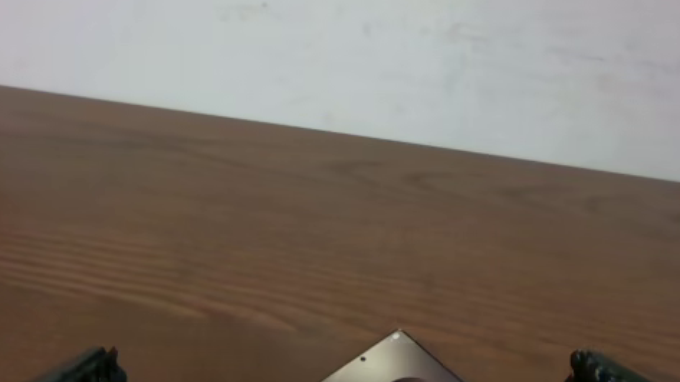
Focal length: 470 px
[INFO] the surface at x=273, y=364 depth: 289 mm
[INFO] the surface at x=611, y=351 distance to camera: 328 mm
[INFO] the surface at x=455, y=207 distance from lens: 484 mm
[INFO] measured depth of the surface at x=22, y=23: 584 mm
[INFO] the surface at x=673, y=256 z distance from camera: 449 mm
